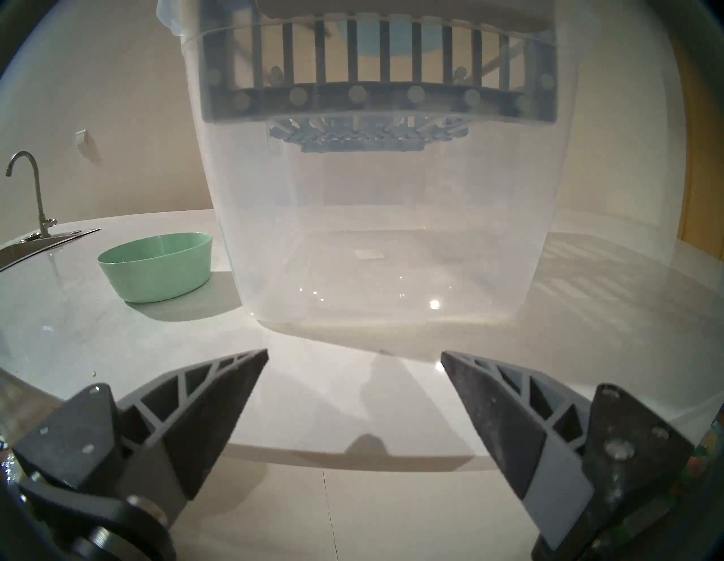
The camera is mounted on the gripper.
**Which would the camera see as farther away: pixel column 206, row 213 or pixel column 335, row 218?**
Pixel column 206, row 213.

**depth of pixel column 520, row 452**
6.3 centimetres.

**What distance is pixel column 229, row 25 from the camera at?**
12.0 centimetres.

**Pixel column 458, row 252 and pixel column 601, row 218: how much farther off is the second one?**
52.8 centimetres.

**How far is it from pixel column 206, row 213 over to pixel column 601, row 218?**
120.9 centimetres.

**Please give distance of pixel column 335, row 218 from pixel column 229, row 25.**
12.5 centimetres.

